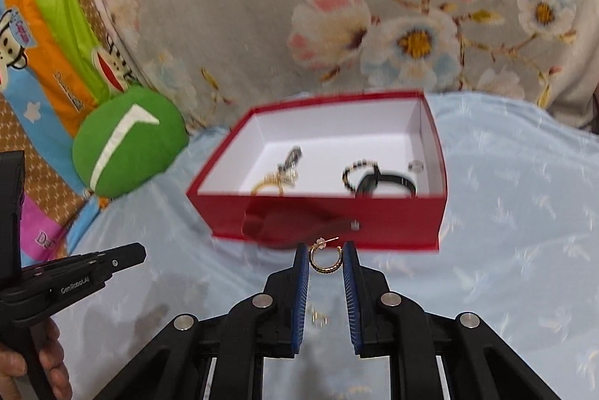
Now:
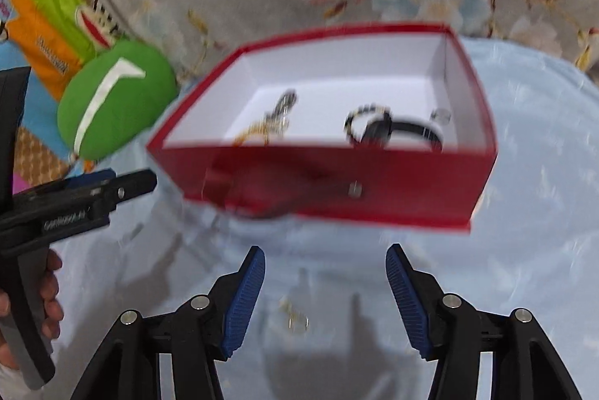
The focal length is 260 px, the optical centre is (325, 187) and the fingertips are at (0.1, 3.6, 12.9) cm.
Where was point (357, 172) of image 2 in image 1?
[355, 215]
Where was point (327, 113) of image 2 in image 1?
[327, 165]
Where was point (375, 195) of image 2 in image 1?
[369, 229]
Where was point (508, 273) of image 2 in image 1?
[469, 277]
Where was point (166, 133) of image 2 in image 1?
[199, 183]
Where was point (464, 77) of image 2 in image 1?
[432, 136]
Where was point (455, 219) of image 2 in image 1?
[427, 243]
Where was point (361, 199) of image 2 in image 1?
[359, 231]
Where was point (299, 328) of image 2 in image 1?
[320, 323]
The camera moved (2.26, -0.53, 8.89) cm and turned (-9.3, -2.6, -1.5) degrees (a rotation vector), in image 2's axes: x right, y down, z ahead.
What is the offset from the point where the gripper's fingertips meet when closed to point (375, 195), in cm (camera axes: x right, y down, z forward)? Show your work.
Match in image 1: (369, 229)
Lens distortion: small
With the camera's turn undone = (369, 229) rotated by (9.3, 2.6, 1.5) degrees = (380, 188)
Parallax in y = 188 - 195 = -7 px, too small to triangulate
Depth ≈ 19.4 cm
Right of the camera = (x - centre x) * depth / focal length = (375 - 325) * 19.4 / 260 = 3.7 cm
Down from the camera = (y - centre y) * depth / focal length = (195 - 187) * 19.4 / 260 = 0.6 cm
Offset = (right, down, depth) - fingertips = (3.7, 0.6, 19.4) - (0.1, 3.6, 12.9) = (3.6, -3.0, 6.5) cm
Between the fingers? no
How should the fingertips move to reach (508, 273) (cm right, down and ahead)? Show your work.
Match in image 1: (469, 277)
Lens distortion: noticeable, but triangulation still works here
With the camera's turn undone = (469, 277) rotated by (9.3, 2.6, 1.5) degrees = (476, 237)
Parallax in y = 237 - 273 = -36 px
Pixels from centre = 237 - 187 = 50 px
Depth = (focal length * move down - pixels from centre * move ahead) / parallax = (260 * (-0.53) - 50 * 8.89) / (-36) = (-137.8 - 444.5) / (-36) = -582.3 / (-36) = 16.2 cm
Right of the camera ≈ 14.7 cm
Down from the camera ≈ 6.9 cm
Offset = (right, down, depth) - fingertips = (14.7, 6.9, 16.2) - (0.1, 3.6, 12.9) = (14.6, 3.3, 3.3) cm
Between the fingers? no
